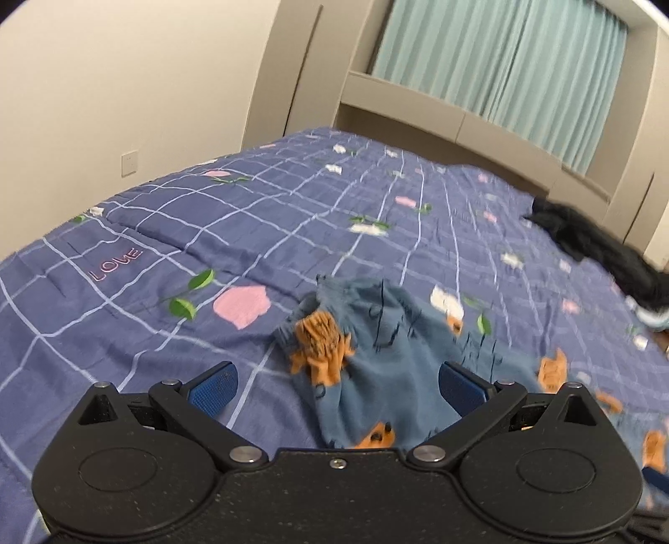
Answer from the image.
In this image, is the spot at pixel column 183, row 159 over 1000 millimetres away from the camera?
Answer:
Yes
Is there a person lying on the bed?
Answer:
No, there is no person lying on the bed.
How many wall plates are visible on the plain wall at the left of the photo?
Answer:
One
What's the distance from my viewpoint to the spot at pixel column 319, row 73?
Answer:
About 1490 millimetres
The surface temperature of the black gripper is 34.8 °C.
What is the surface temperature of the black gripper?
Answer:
34.8 °C
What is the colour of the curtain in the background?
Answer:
Light teal
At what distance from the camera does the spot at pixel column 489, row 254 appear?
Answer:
About 496 millimetres
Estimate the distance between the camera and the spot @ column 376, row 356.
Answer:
About 189 millimetres
